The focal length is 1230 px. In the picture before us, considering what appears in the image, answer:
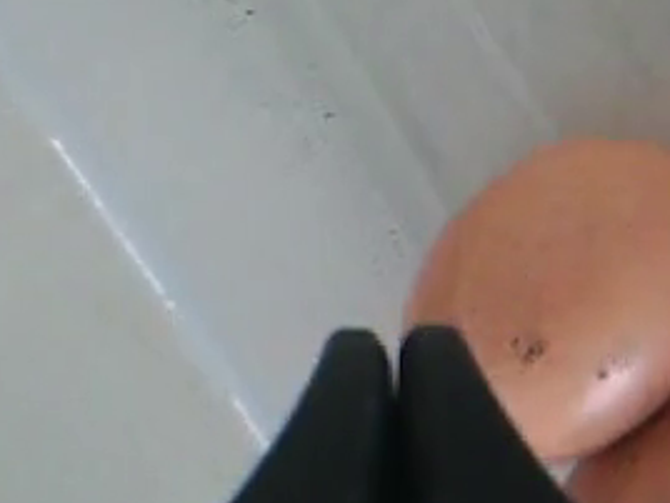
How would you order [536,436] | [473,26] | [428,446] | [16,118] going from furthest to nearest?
[16,118], [473,26], [536,436], [428,446]

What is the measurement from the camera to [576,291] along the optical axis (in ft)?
0.558

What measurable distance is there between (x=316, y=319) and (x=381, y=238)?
22 mm

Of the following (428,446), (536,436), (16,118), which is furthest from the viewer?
(16,118)

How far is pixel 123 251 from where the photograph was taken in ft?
0.827

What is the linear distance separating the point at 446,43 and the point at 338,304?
55mm

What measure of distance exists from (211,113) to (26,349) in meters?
0.073

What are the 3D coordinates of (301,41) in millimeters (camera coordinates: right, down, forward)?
(-7, -38, 220)

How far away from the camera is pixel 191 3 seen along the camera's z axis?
0.225 meters

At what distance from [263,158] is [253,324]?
34 mm

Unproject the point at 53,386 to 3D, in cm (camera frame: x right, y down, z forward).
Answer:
(-6.0, 2.9, 27.0)

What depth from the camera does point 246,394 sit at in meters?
0.250

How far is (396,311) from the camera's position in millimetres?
230

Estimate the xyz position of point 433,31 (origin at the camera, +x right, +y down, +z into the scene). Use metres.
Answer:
(0.017, -0.038, 0.210)

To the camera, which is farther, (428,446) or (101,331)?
(101,331)

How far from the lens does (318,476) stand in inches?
3.52

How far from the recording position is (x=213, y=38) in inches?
8.88

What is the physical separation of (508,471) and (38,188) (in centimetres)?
18.1

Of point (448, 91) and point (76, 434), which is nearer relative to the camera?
point (448, 91)

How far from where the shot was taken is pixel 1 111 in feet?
0.819

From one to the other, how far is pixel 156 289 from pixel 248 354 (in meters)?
0.024

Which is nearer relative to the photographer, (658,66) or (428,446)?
(428,446)

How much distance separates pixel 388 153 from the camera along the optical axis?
221mm
